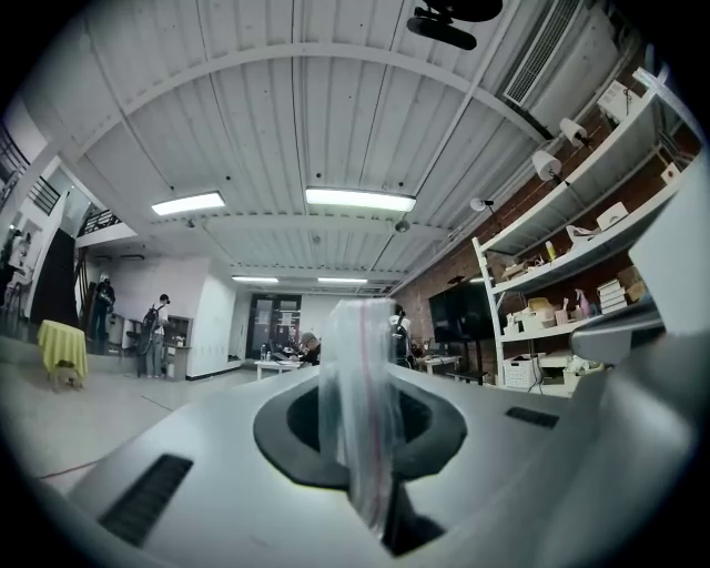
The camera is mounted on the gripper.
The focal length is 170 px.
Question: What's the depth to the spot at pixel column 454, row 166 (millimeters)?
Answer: 1599

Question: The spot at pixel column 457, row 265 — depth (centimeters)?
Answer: 254.8

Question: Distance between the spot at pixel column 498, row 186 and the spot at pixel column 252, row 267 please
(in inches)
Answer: 210.5

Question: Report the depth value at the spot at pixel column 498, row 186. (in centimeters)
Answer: 173.2

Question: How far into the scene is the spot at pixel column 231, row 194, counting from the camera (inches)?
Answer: 74.0

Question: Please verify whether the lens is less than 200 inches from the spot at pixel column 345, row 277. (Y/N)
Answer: Y

